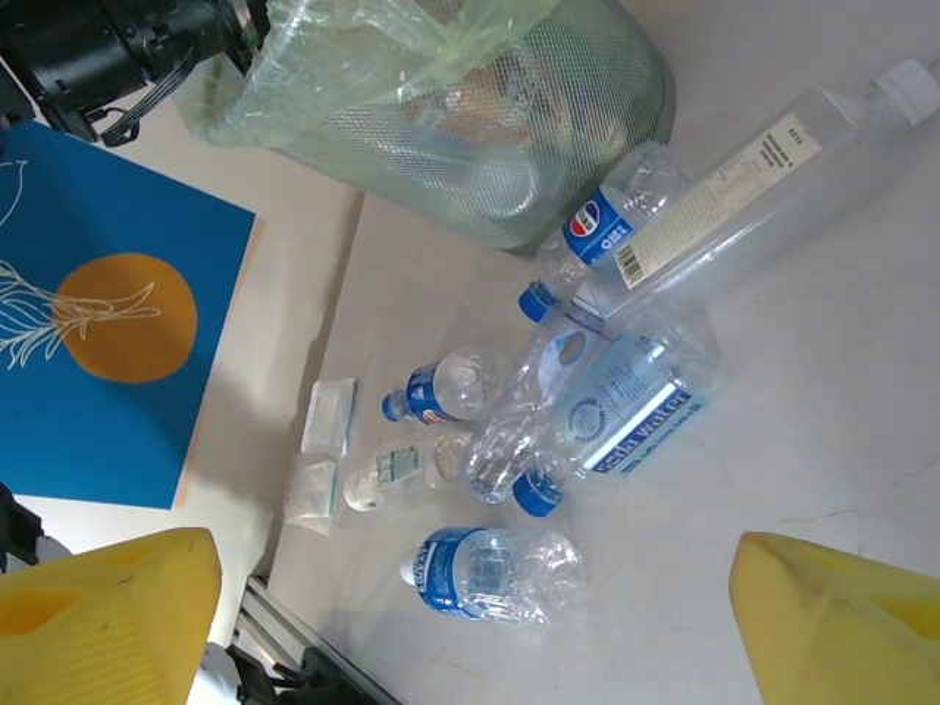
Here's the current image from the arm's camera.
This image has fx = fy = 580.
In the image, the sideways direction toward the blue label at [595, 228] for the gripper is right.
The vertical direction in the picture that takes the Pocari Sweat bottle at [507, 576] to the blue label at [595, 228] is up.
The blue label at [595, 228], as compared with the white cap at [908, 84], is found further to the left in the image.
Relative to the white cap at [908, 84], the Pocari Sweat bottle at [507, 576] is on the left in the image.
